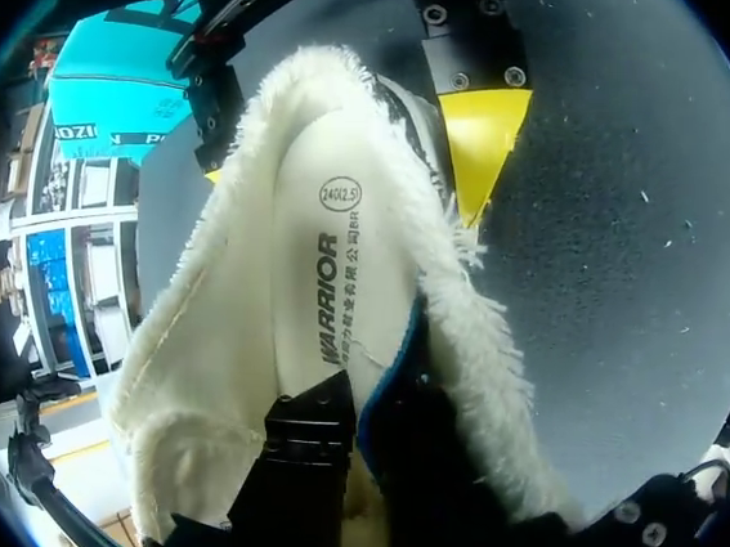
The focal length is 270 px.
depth at the spot at (x=156, y=207) (cm): 26.0
the insole at (x=336, y=279) distance to camera (cm): 8.6
camera range to the spot at (x=345, y=322) (cm): 8.7
the spot at (x=323, y=198) observed depth (cm): 8.2
